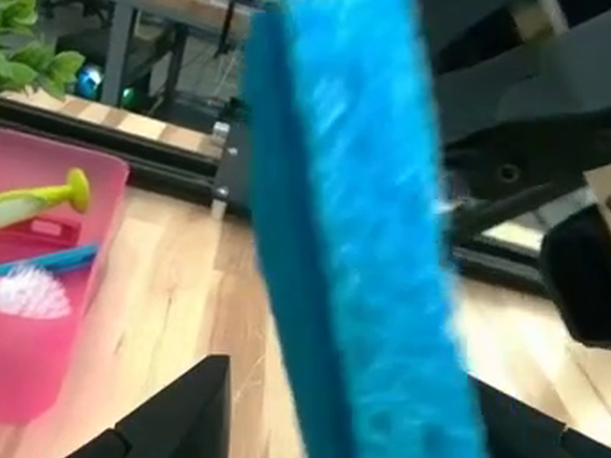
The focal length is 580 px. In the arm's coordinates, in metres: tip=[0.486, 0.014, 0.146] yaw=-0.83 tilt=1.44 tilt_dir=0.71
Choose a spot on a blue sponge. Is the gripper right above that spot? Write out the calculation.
Blue sponge: at (356, 117)
Spot straight below the gripper: below the picture
Offset right in the picture ≈ -0.015 m
Offset up in the picture ≈ -0.033 m (measured in the arm's xy plane; from this camera angle, the point appears above the landing spot)
Picture right, in the arm's axes = (cos(yaw), sin(yaw)) = (cos(-0.83), sin(-0.83)) = (0.675, -0.738)
Picture up, in the arm's axes = (-sin(yaw), cos(yaw)) = (0.738, 0.675)
Move = offset right * picture right + offset up * picture up = -0.015 * (0.675, -0.738) + (-0.033) * (0.738, 0.675) = (-0.034, -0.011) m
Goal = tip + move = (0.486, 0.014) + (-0.034, -0.011) = (0.452, 0.003) m
Length of the move = sqrt((-0.034)^2 + (-0.011)^2) = 0.036 m
Lined up (within 0.02 m)? 0.036 >= 0.02, so no
